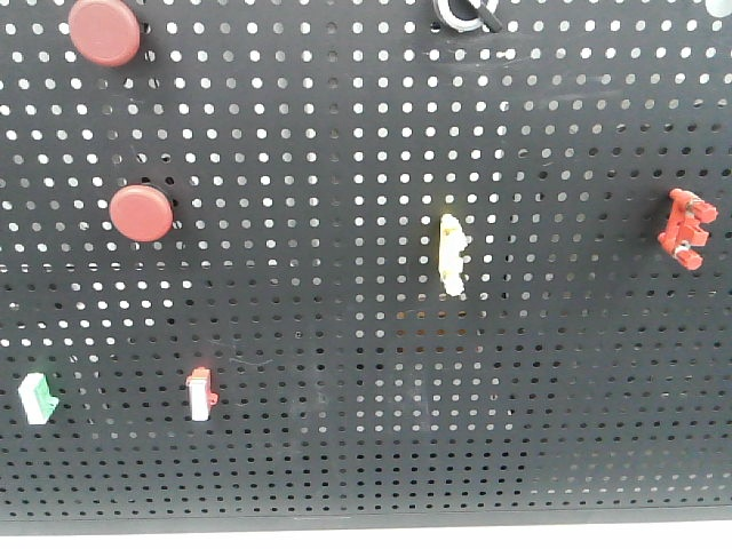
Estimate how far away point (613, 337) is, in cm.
45.0
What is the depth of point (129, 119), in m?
0.362
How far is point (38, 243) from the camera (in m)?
0.395
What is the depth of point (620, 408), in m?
0.477
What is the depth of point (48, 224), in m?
0.389
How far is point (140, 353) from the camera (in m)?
0.440
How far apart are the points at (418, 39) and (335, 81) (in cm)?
5.7
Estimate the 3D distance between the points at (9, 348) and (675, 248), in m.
0.492
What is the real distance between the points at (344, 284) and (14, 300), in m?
0.243
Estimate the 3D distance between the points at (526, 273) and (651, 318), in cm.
11.2
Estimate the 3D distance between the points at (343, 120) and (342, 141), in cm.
1.3
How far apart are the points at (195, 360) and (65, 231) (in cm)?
13.4
